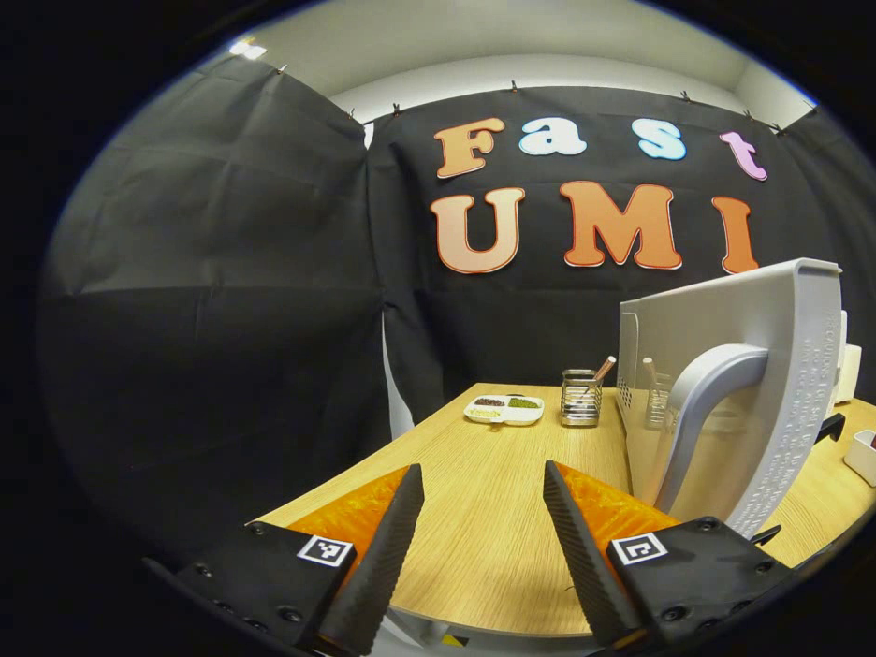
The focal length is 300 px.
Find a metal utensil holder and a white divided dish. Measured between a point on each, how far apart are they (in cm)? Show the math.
Metal utensil holder: pixel (578, 385), depth ≈ 55.9 cm
White divided dish: pixel (508, 415), depth ≈ 59.9 cm
Offset across the image ≈ 15.5 cm
Depth offset = 59.9 − 55.9 = 4.0 cm
Distance = √(offset across the image² + depth offset²) = √(15.5² + 4.0²) = 16.0 cm
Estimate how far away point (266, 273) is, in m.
0.585
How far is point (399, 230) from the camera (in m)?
1.004
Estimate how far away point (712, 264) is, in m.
0.677
